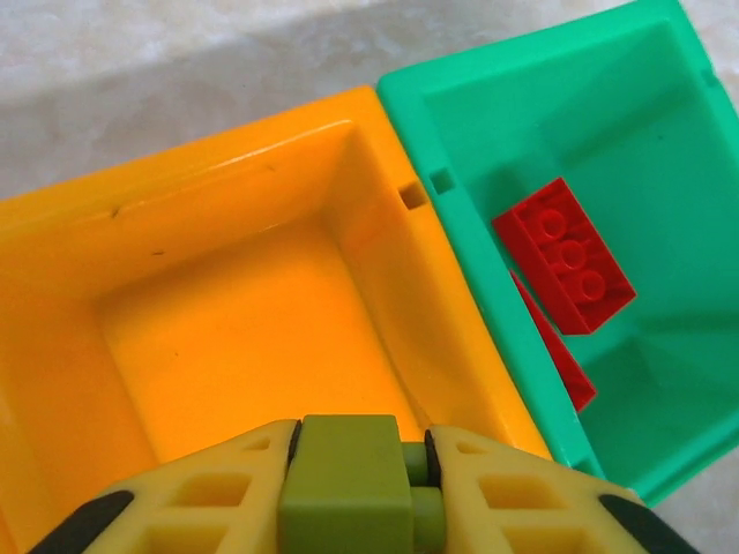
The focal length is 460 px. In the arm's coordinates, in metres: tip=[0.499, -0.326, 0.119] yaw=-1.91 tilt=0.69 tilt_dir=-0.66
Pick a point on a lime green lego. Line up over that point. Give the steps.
Lime green lego: pixel (348, 478)
Spot straight below the gripper: (365, 446)
Gap right in the picture ≈ -0.009 m
Gap up in the picture ≈ 0.000 m
Picture right, in the arm's axes = (cos(yaw), sin(yaw)) = (cos(-1.91), sin(-1.91)) = (-0.333, -0.943)
Picture up, in the arm's axes = (-sin(yaw), cos(yaw)) = (0.943, -0.333)
Move = gap right × picture right + gap up × picture up = -0.009 × (-0.333, -0.943) + 0.000 × (0.943, -0.333) = (0.003, 0.008) m
New position = tip + move = (0.499, -0.326) + (0.003, 0.008) = (0.502, -0.318) m
Distance to move = √(0.003² + 0.008²) = 0.009 m
Lined up before moving (within 0.02 m)? 0.009 < 0.02, so yes
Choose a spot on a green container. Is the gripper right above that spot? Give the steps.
Green container: pixel (509, 46)
Spot straight below the gripper: (365, 446)
Gap right in the picture ≈ 0.050 m
Gap up in the picture ≈ 0.115 m
Picture right, in the arm's axes = (cos(yaw), sin(yaw)) = (cos(-1.91), sin(-1.91)) = (-0.333, -0.943)
Picture up, in the arm's axes = (-sin(yaw), cos(yaw)) = (0.943, -0.333)
Move = gap right × picture right + gap up × picture up = 0.050 × (-0.333, -0.943) + 0.115 × (0.943, -0.333) = (0.092, -0.085) m
New position = tip + move = (0.499, -0.326) + (0.092, -0.085) = (0.591, -0.411) m
Distance to move = √(0.092² + (-0.085)²) = 0.125 m
Lined up (within 0.02 m)? 0.125 ≥ 0.02, so no
